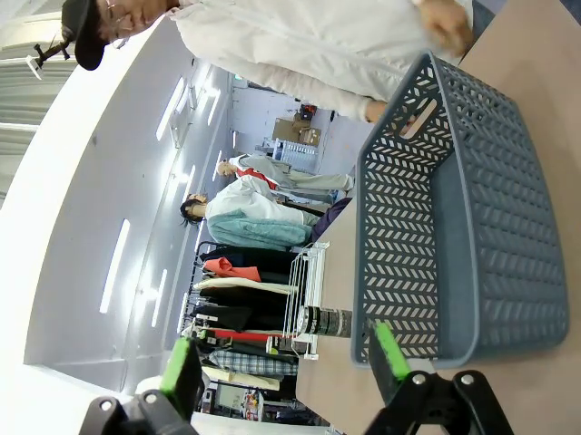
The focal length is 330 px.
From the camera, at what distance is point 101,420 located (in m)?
0.077

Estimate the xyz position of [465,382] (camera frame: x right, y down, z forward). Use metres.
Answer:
(0.057, 0.049, 0.086)

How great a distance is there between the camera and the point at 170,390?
98 mm

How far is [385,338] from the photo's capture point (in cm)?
12.7

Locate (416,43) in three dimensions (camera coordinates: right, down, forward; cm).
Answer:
(26.8, -38.0, 57.0)

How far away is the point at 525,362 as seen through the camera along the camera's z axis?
0.277 metres

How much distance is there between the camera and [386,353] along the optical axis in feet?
0.384

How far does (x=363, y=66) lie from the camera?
0.635 m

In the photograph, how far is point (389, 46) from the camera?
0.587 metres

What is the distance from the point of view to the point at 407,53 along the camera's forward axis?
595 mm

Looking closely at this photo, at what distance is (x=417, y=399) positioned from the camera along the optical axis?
0.086 meters

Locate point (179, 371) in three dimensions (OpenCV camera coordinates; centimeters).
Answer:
(-3.9, 5.2, 10.8)
